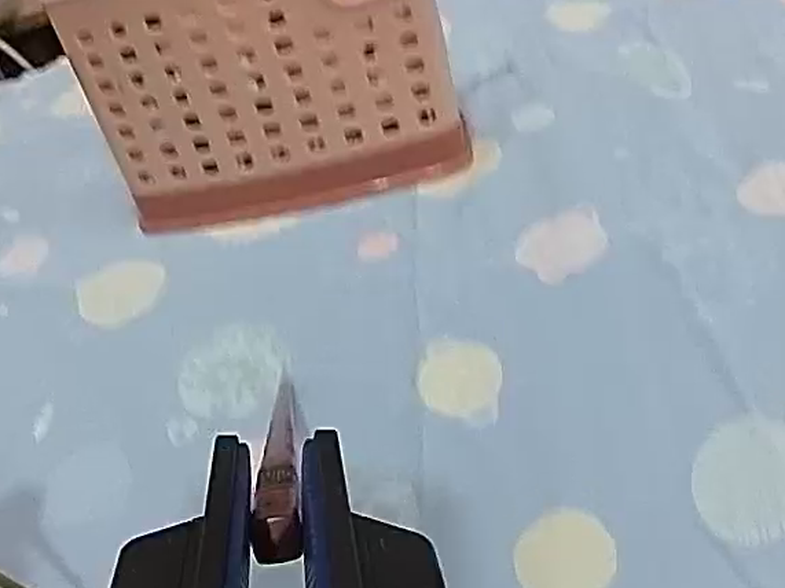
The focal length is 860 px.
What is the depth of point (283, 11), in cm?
38.1
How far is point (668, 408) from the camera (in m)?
0.282
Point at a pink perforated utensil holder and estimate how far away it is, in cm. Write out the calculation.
Position in the image: (255, 76)
Endpoints: (90, 103), (438, 16)
Size in pixels = sqrt((438 - 90)^2 + (103 - 16)^2) = 359 px
Actual size: about 17.9 cm
Distance from the camera = focal length * actual size / size in pixels = 860 * 17.9 / 359 = 42.9 cm
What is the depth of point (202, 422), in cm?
35.1
